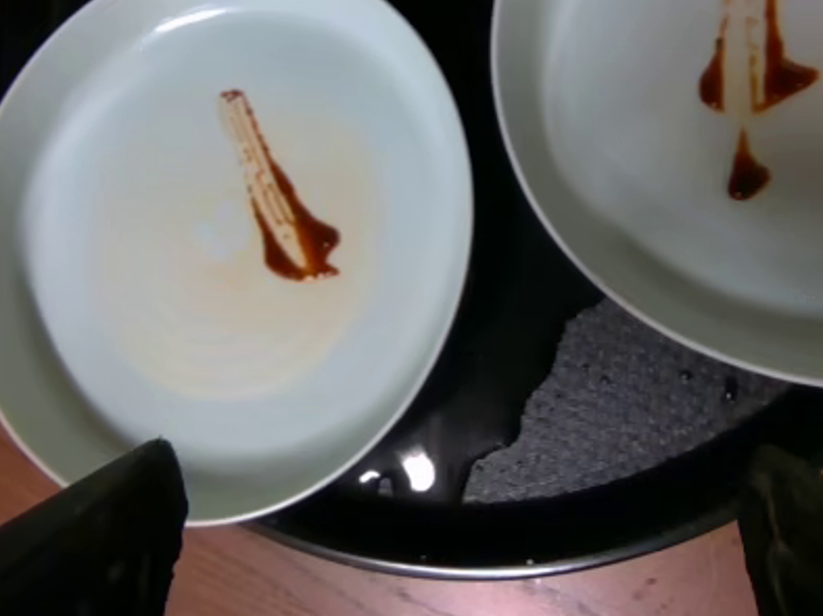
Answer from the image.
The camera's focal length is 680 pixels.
Find: distance between gripper tips and the plate at pixel (220, 205).
Answer:
16.7 cm
